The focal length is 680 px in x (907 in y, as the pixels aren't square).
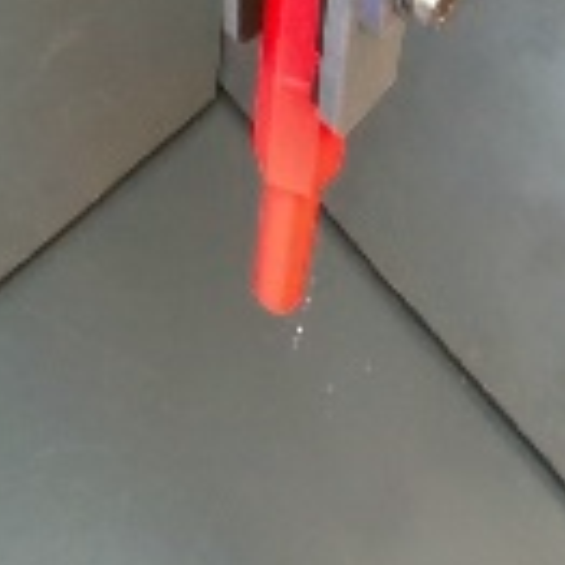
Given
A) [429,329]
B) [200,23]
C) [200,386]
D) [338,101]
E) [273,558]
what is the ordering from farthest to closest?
[200,23] > [429,329] > [200,386] > [273,558] > [338,101]

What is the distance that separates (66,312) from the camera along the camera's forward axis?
411mm

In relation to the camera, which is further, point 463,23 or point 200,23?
point 200,23

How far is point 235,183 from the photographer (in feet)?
1.503

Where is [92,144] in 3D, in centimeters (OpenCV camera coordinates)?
(-12.3, -6.7, 43.0)

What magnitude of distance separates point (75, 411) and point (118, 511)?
51 mm

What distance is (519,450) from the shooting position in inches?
15.76

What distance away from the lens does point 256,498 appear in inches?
14.86

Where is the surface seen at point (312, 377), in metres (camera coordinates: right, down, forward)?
(0.018, 0.041, 0.408)

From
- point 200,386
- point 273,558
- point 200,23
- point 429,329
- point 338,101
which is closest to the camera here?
point 338,101

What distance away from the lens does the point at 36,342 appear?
402 millimetres

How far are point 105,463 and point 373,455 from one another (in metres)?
0.149

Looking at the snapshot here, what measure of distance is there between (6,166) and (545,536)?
34.7cm

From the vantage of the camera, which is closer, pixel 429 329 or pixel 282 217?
pixel 282 217

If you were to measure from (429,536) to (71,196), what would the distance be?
262mm

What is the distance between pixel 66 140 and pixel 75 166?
1.4cm

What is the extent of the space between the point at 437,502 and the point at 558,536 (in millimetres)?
66

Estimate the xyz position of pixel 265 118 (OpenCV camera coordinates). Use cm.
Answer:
(-0.4, -3.0, 16.3)

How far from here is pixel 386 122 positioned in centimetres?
41.6

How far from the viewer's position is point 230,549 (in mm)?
366

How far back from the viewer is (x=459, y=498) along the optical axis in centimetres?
38.7

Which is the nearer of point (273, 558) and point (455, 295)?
point (273, 558)

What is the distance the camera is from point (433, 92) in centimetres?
39.3
